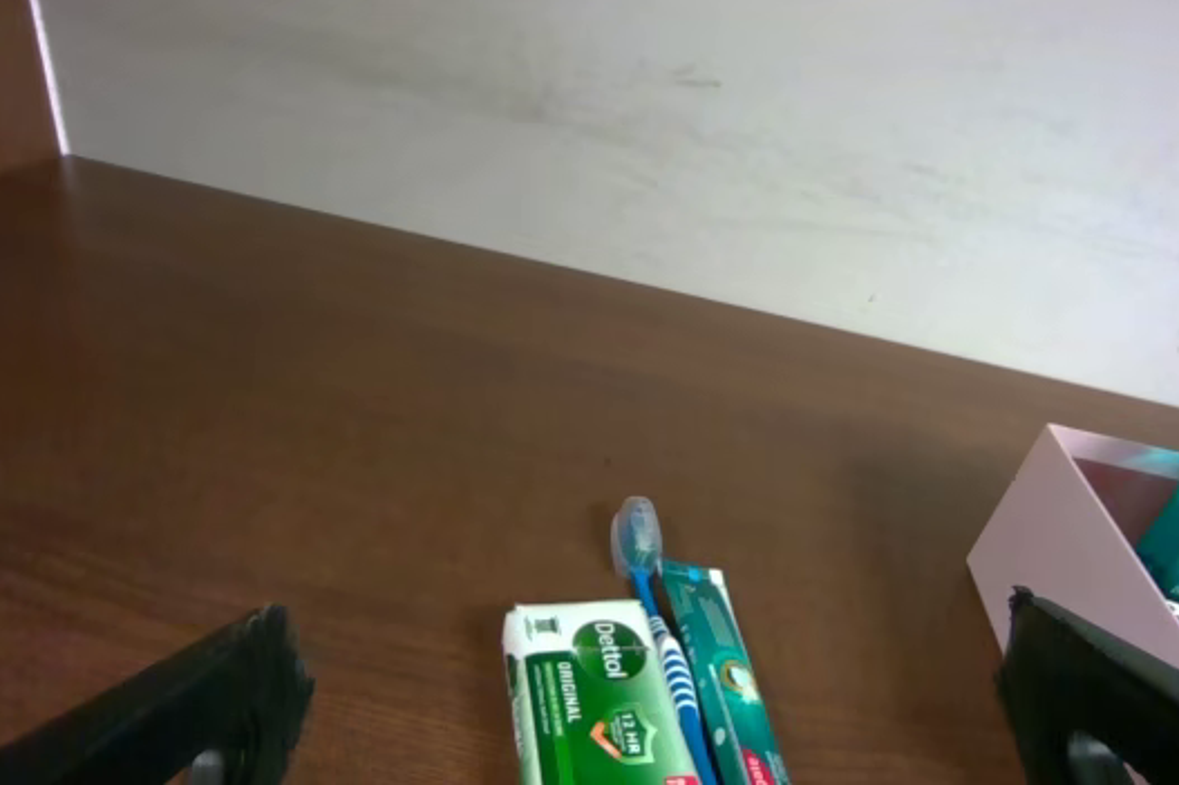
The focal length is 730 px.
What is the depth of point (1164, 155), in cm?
53.6
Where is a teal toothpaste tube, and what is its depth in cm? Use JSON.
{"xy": [734, 714], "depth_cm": 26.4}
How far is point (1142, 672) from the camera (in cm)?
7.1
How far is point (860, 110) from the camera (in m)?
0.542
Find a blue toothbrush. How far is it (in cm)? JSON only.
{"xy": [636, 540], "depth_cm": 33.0}
